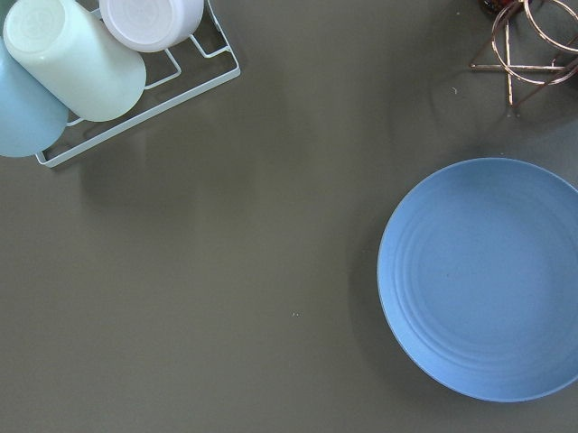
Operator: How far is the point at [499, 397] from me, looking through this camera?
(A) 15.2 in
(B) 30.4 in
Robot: (A) 15.2 in
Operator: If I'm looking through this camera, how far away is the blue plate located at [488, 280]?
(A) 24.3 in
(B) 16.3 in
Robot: (B) 16.3 in
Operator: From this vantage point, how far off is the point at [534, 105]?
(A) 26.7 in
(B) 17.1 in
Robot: (B) 17.1 in
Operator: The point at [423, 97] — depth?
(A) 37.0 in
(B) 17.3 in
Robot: (B) 17.3 in
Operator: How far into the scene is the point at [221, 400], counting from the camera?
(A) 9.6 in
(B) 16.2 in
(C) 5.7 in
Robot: (B) 16.2 in
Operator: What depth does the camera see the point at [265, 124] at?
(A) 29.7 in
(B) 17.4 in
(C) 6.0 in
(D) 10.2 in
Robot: (B) 17.4 in
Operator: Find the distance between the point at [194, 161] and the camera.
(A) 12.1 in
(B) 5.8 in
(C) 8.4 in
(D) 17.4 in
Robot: (D) 17.4 in
